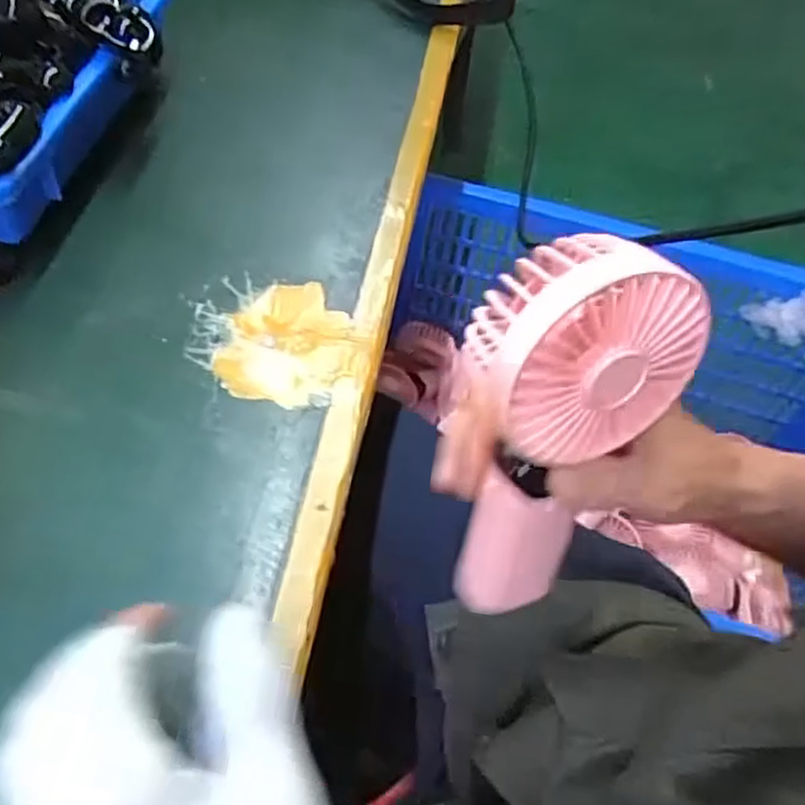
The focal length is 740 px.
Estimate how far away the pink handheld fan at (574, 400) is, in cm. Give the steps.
Edges: (677, 265), (454, 592)
Actual size: about 16.7 cm
Size in the image = sqrt((677 - 454)^2 + (592 - 265)^2) = 396 px
Distance = focal length * actual size / size in the image = 740 * 16.7 / 396 = 31.2 cm
